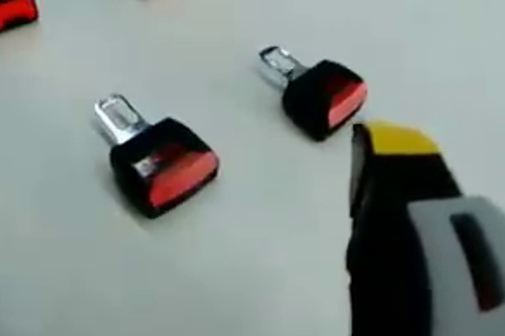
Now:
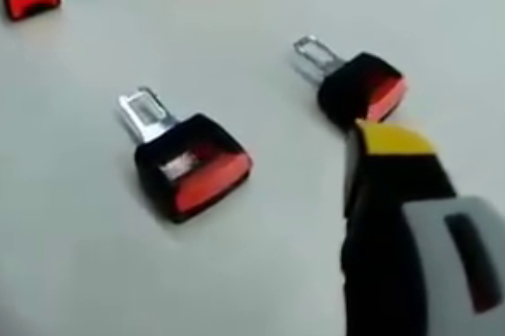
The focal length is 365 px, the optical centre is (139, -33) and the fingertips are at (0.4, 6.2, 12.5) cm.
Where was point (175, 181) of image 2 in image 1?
[147, 178]
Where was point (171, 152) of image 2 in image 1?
[143, 152]
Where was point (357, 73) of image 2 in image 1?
[319, 79]
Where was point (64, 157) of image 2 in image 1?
[44, 161]
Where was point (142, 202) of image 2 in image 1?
[117, 200]
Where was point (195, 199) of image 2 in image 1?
[167, 195]
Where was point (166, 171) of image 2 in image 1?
[139, 169]
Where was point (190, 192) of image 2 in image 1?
[162, 188]
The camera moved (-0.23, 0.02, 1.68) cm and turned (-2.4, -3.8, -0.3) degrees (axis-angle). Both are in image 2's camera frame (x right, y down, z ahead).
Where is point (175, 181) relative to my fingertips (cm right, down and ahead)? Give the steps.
Match in image 1: (147, 178)
Lens distortion: significant, but it mostly cancels in the depth
With the camera's turn undone = (147, 178) rotated by (2.4, 3.8, 0.3) degrees = (170, 159)
Parallax in y = 159 - 181 = -22 px
Pixels from centre = 159 - (-33) = 192 px
Depth = (focal length * move down - pixels from centre * move ahead) / parallax = (365 * 0.02 - 192 * 1.68) / (-22) = (7.3 - 322.56) / (-22) = -315.26 / (-22) = 14.3 cm
Right of the camera ≈ 1.6 cm
Down from the camera ≈ 9.6 cm
From the fingertips = (right, down, depth) - fingertips = (1.6, 9.6, 14.3) - (0.4, 6.2, 12.5) = (1.2, 3.4, 1.8) cm
Between the fingers? no
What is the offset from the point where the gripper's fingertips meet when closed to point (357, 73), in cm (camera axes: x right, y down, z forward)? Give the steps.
Match in image 1: (319, 79)
Lens distortion: too large to triangulate
Depth ≈ 19.3 cm
Right of the camera ≈ 13.7 cm
Down from the camera ≈ 6.7 cm
From the fingertips = (right, down, depth) - fingertips = (13.7, 6.7, 19.3) - (0.4, 6.2, 12.5) = (13.3, 0.5, 6.8) cm
Between the fingers? no
